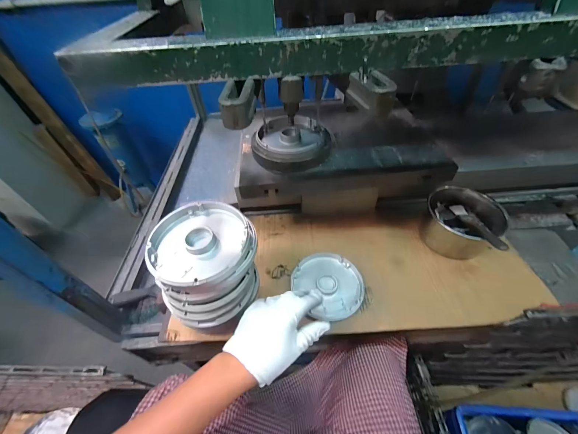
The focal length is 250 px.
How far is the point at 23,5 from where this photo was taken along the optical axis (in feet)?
4.070

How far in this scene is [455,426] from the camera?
26.35 inches

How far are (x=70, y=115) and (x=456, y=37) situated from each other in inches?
82.30

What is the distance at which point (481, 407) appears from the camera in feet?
2.362

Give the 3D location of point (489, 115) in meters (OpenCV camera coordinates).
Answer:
(0.796, -0.403, 0.997)

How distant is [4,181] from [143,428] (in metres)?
2.066

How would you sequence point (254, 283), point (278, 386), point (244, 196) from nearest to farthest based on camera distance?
point (254, 283) → point (244, 196) → point (278, 386)

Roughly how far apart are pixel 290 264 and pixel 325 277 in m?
0.085

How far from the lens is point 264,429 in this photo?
54.9cm

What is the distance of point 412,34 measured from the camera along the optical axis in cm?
24.9

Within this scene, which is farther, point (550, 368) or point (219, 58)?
point (550, 368)

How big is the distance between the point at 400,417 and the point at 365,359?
110 millimetres

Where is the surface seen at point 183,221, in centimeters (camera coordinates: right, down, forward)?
(-16.5, 0.7, 39.3)

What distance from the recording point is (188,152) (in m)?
1.080

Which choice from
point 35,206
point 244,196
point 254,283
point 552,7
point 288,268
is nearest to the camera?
point 552,7

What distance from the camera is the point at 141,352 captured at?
1.871 ft

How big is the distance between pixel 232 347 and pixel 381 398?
33.2 cm

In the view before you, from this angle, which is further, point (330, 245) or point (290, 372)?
point (290, 372)

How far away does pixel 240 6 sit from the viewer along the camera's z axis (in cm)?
23.8

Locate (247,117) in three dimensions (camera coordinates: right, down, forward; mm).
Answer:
(-41, -99, 250)

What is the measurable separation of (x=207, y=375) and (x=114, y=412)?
218mm

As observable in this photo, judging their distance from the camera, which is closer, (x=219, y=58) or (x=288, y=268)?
(x=219, y=58)

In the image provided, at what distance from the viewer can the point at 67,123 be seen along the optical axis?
158.2 cm
